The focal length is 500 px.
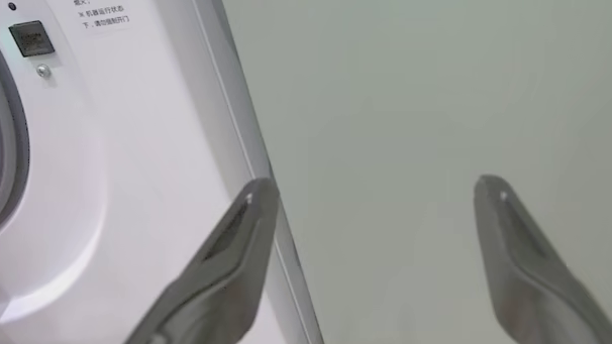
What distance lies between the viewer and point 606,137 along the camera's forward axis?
342mm

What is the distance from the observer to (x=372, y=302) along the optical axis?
0.464 m

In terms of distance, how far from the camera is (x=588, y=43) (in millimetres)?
305

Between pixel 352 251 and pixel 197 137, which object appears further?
pixel 352 251

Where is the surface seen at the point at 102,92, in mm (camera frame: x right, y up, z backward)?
(-136, 54, -352)

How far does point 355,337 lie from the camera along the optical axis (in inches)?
19.51

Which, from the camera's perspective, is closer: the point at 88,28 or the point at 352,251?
the point at 88,28

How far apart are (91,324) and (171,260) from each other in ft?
0.417

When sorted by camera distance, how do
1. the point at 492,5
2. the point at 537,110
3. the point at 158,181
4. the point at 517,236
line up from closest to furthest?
the point at 517,236 < the point at 492,5 < the point at 537,110 < the point at 158,181

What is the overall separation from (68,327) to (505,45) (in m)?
0.468

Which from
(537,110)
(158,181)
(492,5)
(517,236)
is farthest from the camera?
(158,181)

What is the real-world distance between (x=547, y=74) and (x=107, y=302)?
42.2 centimetres

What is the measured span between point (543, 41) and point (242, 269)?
11.56 inches

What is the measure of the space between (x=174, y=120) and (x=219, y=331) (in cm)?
29.2

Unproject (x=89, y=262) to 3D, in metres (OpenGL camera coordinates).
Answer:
(-0.183, -0.077, -0.452)

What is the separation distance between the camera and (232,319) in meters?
0.088

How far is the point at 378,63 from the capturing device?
330 mm

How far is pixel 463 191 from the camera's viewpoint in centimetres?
38.2

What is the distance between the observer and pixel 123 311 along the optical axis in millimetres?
485

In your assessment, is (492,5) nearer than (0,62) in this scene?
Yes

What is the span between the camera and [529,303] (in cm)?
7.6

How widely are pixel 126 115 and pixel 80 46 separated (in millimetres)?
53

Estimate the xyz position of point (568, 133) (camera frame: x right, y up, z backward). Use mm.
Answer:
(193, 28, -343)
